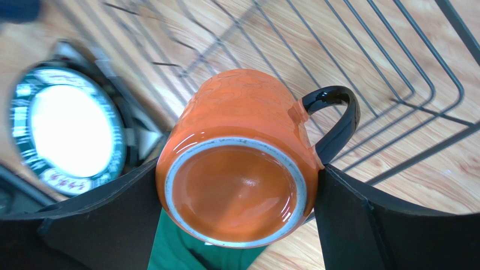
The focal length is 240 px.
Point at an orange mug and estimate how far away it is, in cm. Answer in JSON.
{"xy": [240, 163], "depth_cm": 11.1}
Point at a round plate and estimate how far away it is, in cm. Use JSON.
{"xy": [67, 126], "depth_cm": 37.8}
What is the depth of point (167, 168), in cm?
11.3
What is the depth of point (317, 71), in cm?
30.6
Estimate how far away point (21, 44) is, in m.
0.390
